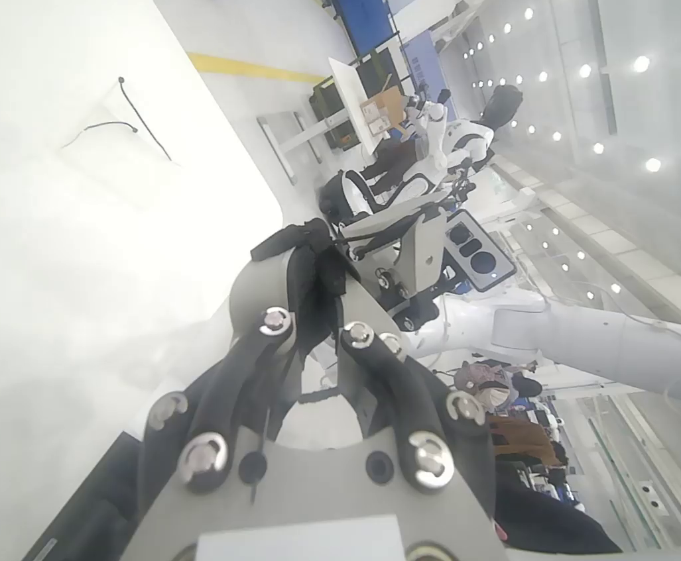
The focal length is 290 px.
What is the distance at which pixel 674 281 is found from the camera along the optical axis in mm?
4367

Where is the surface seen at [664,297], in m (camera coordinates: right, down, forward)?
(4.329, 0.187, 4.269)

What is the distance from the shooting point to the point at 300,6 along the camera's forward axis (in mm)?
3538

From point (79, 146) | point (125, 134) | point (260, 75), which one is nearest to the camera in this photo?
point (79, 146)

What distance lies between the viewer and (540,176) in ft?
19.676

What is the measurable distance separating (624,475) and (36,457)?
6.559 meters

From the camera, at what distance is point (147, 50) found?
36.7 cm

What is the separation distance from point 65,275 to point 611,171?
6768 mm

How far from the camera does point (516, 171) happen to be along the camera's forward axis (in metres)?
6.046

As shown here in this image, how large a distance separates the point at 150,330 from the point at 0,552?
155 mm

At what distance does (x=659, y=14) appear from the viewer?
3548mm

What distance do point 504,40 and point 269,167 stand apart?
6333mm

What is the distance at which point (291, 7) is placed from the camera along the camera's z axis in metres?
3.220

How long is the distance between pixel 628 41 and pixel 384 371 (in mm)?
6351

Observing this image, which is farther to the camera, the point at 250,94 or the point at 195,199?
the point at 250,94

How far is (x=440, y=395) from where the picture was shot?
7.9 centimetres

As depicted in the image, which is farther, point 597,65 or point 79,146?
point 597,65

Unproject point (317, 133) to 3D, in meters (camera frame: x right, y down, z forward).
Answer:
(-0.169, -1.032, 1.967)

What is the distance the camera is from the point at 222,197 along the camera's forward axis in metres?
0.424

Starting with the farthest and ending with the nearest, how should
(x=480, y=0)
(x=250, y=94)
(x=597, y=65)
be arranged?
1. (x=480, y=0)
2. (x=597, y=65)
3. (x=250, y=94)

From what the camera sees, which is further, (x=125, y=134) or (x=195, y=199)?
(x=195, y=199)

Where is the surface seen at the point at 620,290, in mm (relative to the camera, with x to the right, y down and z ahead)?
(4256, 113, 4820)

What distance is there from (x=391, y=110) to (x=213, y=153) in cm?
184.8
